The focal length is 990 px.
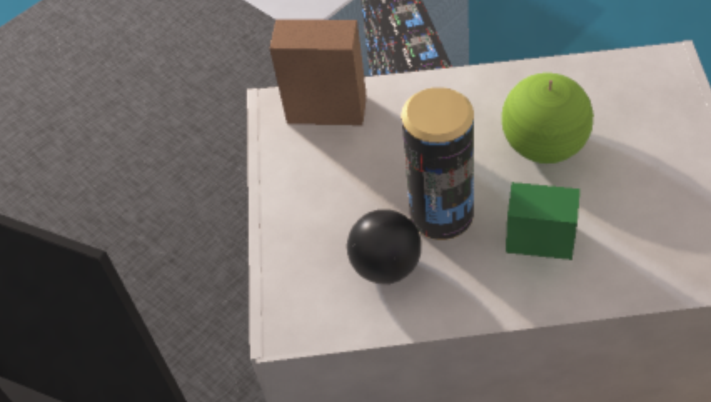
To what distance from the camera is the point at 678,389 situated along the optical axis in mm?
868

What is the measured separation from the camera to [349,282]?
31.21 inches

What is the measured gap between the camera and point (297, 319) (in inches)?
30.62

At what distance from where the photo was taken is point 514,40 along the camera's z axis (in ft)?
8.180

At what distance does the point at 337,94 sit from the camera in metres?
0.856

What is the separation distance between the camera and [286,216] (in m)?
0.837
